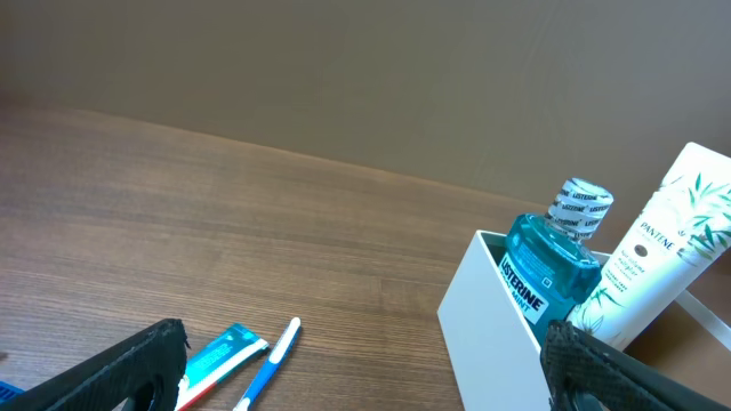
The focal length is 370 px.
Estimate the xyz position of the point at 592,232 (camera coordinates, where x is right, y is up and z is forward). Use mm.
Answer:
(156, -18, 254)

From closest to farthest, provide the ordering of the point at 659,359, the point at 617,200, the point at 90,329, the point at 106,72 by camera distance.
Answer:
the point at 90,329, the point at 659,359, the point at 106,72, the point at 617,200

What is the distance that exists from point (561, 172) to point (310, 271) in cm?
49.2

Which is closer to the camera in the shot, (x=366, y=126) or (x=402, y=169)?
(x=366, y=126)

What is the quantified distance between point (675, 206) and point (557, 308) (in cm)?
12.5

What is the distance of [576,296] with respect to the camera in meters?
0.250

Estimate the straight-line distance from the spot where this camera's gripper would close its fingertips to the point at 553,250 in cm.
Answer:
20.3

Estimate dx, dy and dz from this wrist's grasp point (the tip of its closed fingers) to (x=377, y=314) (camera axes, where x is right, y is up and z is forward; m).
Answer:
(0.011, -0.066, 0.247)

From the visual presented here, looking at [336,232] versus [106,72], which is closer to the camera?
[336,232]

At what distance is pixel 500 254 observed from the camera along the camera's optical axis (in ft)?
1.037

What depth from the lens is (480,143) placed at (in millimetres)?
606

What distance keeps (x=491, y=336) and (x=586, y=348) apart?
0.196m

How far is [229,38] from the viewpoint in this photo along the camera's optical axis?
1.679 ft

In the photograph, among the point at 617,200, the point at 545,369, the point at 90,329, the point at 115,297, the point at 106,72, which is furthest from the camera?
the point at 617,200

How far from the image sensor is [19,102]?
0.525 metres

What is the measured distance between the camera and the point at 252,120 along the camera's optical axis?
57.4cm

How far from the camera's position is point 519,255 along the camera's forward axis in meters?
0.279

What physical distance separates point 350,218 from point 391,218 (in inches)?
2.34

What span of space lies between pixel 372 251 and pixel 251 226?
0.138m

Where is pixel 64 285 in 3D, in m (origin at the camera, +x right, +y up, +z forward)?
(-0.236, -0.062, 0.287)

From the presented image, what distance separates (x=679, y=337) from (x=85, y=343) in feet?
1.505

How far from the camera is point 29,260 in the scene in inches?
11.76

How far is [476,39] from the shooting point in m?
0.523

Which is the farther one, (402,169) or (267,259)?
(402,169)

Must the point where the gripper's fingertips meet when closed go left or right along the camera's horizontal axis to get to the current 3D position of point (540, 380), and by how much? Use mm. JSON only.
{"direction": "right", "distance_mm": 97}

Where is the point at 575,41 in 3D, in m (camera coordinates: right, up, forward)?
(0.299, 0.237, 0.527)

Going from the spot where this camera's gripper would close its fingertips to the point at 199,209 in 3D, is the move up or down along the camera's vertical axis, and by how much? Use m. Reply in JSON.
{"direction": "up", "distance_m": 0.030}
